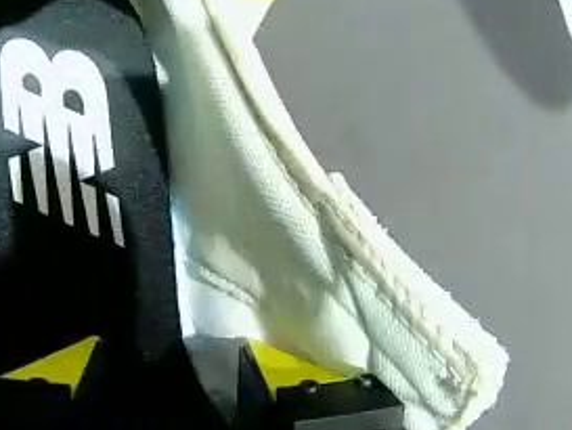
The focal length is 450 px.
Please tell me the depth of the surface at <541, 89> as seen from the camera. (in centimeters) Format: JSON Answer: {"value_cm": 25.7}
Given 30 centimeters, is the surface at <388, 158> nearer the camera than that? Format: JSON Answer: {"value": true}
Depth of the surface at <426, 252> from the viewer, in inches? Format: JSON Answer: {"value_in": 8.2}
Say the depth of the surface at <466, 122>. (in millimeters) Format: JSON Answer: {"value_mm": 223}
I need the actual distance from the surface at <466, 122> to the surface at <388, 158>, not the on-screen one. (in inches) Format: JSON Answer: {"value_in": 2.4}
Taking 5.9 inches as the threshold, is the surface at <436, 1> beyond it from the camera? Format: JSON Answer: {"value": true}
